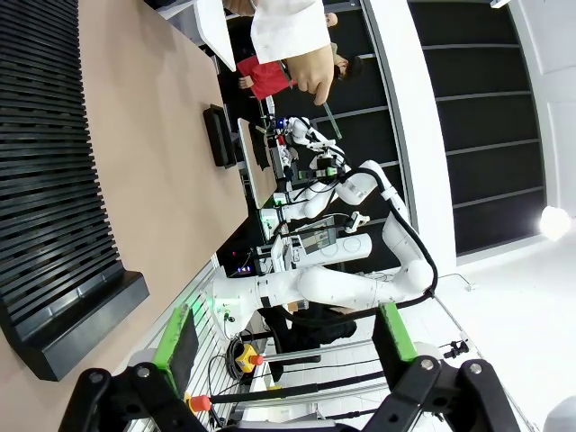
<question>What's the depth of the spot at pixel x=541, y=203 in this frame? Answer in feet. A rough figure will do.</question>
<answer>About 15 ft.</answer>
<question>Can you estimate how far the spot at pixel x=565, y=248 is from the spot at pixel x=458, y=332? Answer in feet. A rough figure will do.</question>
<answer>About 10 ft, straight-line.</answer>
<question>9.3 ft: is the spot at pixel x=433, y=231 farther than that from the camera? Write 1 for yes and 0 for no.</question>
<answer>1</answer>
<question>How far does the spot at pixel x=565, y=248 lie from the point of view of this shot? Answer in feet. A rough figure will do.</question>
<answer>Maybe 14 ft.</answer>
